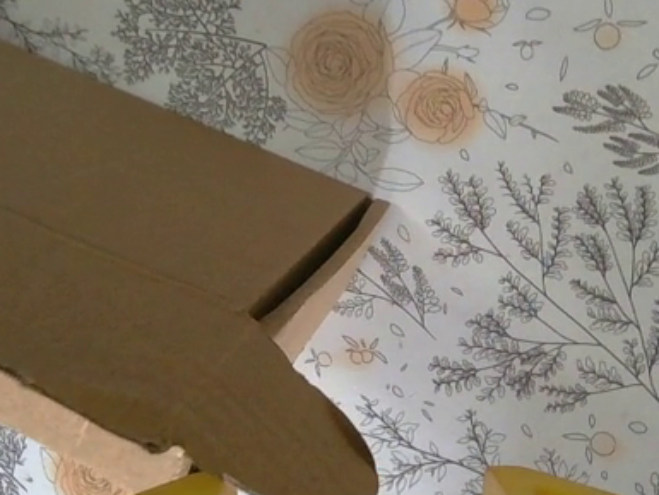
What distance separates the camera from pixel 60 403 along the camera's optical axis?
3.57 inches

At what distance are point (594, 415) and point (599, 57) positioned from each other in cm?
13.1

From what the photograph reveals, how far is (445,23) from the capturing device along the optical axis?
246 millimetres

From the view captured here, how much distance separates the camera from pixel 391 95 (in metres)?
0.251

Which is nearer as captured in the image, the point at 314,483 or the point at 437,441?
the point at 314,483

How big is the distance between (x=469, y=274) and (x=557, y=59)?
85 millimetres

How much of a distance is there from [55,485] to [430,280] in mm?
181

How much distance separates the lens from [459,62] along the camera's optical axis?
0.246 meters

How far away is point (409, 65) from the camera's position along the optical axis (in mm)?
249

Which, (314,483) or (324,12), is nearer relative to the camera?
(314,483)

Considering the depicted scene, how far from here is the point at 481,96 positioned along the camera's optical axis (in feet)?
0.803

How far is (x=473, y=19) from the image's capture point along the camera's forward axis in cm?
24.4

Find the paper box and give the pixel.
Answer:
(23, 238)

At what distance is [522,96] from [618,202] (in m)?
0.052

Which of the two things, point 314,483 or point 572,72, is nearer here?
point 314,483

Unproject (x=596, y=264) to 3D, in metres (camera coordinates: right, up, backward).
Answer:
(0.098, -0.006, -0.240)

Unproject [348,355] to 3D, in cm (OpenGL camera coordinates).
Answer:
(0.8, -4.2, -25.9)

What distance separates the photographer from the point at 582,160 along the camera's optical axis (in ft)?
0.785
